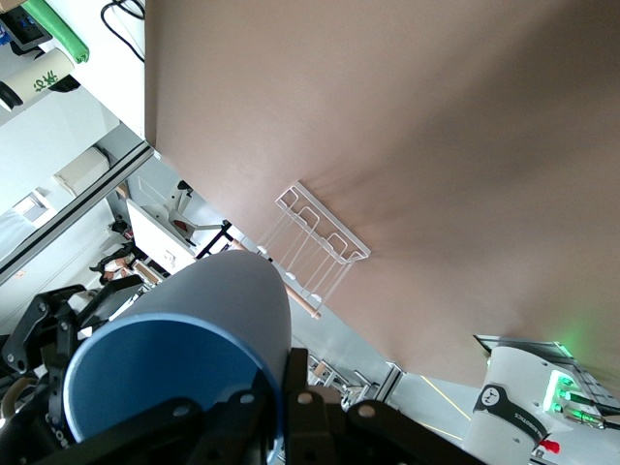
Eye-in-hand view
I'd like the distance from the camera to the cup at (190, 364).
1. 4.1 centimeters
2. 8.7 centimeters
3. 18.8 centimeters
3
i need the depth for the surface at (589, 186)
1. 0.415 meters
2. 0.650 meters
1
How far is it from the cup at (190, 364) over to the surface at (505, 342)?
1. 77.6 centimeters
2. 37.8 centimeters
1
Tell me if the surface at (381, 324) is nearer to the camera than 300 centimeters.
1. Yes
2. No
1
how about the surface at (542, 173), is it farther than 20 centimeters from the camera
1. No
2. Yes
2
